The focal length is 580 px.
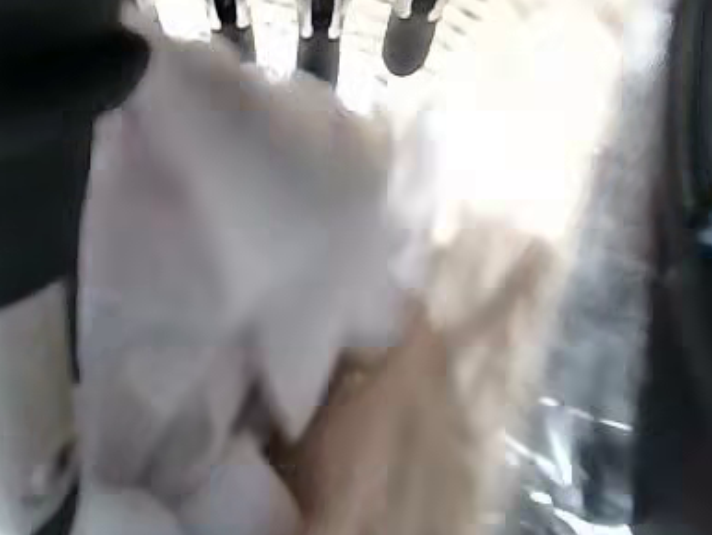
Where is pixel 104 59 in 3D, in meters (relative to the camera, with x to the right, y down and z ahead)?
(-0.026, -0.021, 0.055)

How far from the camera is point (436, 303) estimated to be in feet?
0.53

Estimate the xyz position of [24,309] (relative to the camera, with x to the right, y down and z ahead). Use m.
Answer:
(-0.039, 0.005, 0.064)

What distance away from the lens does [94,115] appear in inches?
2.20

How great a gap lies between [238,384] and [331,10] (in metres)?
0.09

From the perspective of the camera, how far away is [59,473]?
0.266 ft

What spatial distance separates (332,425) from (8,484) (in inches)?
3.54

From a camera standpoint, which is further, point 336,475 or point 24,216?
point 336,475

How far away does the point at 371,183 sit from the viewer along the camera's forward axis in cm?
12.8

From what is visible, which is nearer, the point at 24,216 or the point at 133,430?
the point at 24,216

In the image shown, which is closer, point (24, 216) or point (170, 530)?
point (24, 216)

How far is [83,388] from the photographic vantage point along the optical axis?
10.8 centimetres

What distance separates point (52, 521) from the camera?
0.281 feet

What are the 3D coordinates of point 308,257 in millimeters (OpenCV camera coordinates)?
(-10, -2, 122)

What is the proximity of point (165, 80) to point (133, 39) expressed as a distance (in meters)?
0.04

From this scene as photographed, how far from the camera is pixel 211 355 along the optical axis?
119 mm

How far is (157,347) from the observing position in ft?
0.38

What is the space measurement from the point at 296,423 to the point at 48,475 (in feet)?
0.22

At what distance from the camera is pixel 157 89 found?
0.10m

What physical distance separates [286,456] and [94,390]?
0.196 ft
